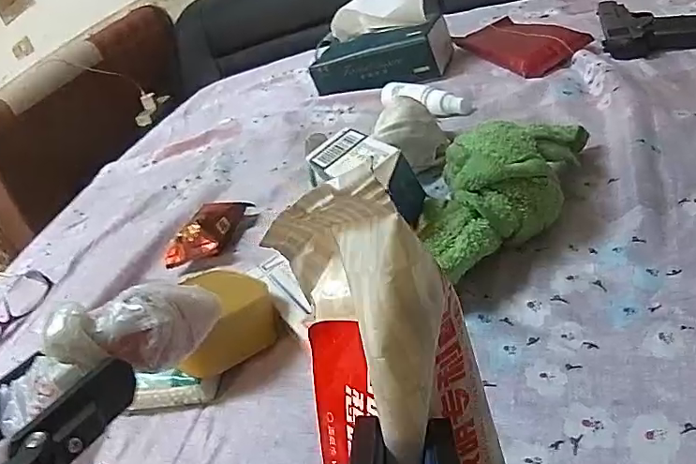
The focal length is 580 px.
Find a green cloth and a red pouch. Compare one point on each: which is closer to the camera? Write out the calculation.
Green cloth: pixel (499, 167), depth ≈ 28.6 cm
Red pouch: pixel (536, 49), depth ≈ 51.3 cm
Depths: 28.6 < 51.3
Closer to the camera: green cloth
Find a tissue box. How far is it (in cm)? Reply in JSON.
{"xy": [411, 52], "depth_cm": 55.6}
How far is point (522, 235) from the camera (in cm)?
29.9
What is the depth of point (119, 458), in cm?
28.6
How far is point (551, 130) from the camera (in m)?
0.331
